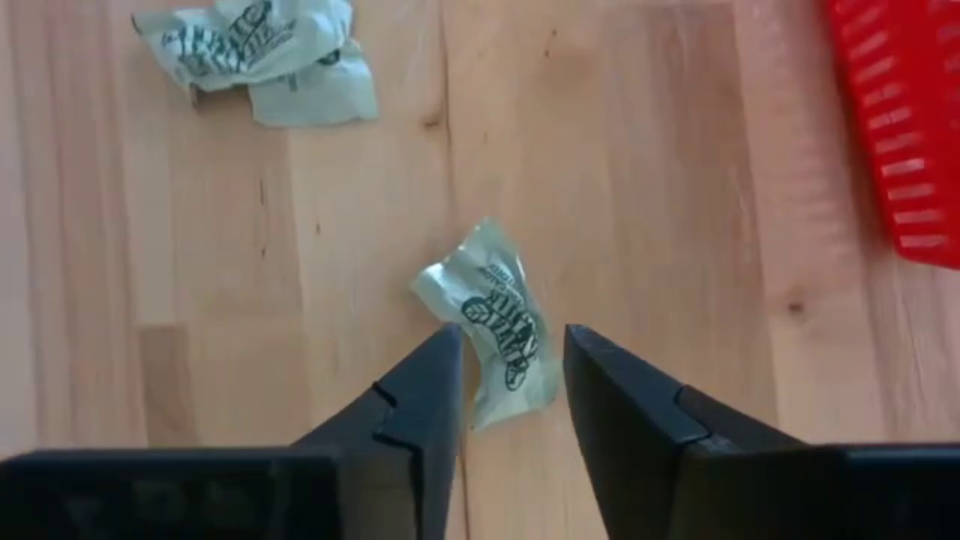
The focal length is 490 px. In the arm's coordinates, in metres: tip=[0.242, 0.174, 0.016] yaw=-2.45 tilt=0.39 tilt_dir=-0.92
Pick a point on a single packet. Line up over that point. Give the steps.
Single packet: pixel (488, 314)
Where the gripper would land: (516, 340)
Gap right in the picture ≈ -0.007 m
Gap up in the picture ≈ 0.007 m
Picture right, in the arm's axes = (cos(yaw), sin(yaw)) = (cos(-2.45), sin(-2.45)) = (-0.770, -0.638)
Picture up, in the arm's axes = (-sin(yaw), cos(yaw)) = (0.638, -0.770)
Move = gap right × picture right + gap up × picture up = -0.007 × (-0.770, -0.638) + 0.007 × (0.638, -0.770) = (0.010, -0.001) m
New position = tip + move = (0.242, 0.174) + (0.010, -0.001) = (0.252, 0.173) m
Distance to move = √(0.010² + (-0.001)²) = 0.010 m
Lined up before moving (within 0.02 m)? 0.010 < 0.02, so yes
